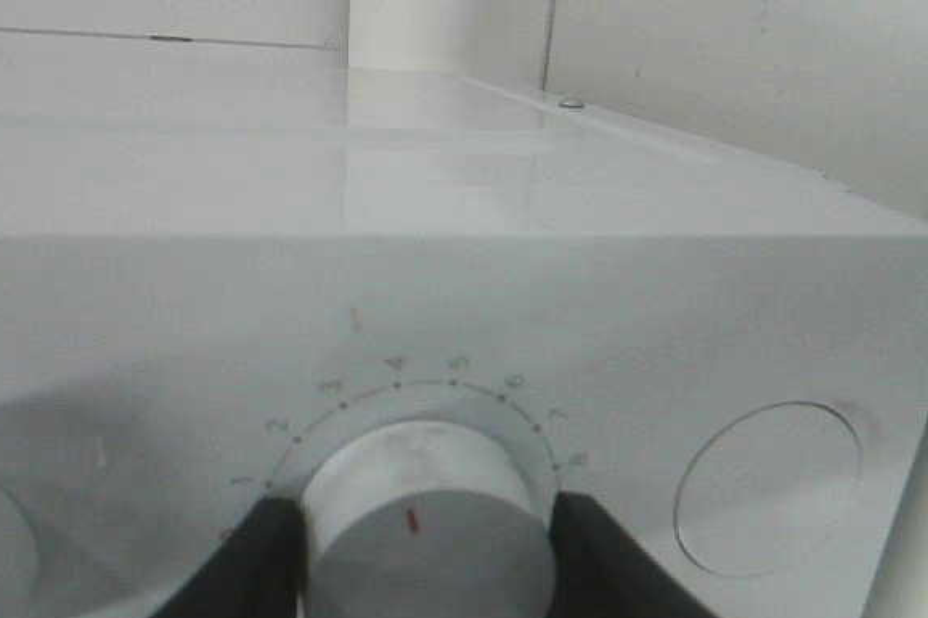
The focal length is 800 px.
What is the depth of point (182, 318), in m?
0.10
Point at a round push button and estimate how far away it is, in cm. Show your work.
Location: (768, 490)
Opposite edges: (692, 562), (839, 414)
Size in the image = √((839 - 692)² + (562 - 414)²) = 209 px
Actual size ≈ 3.4 cm
Depth = focal length × actual size / size in the image = 800 × 3.4 / 209 = 13.0 cm
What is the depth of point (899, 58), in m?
0.17
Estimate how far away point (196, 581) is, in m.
0.09
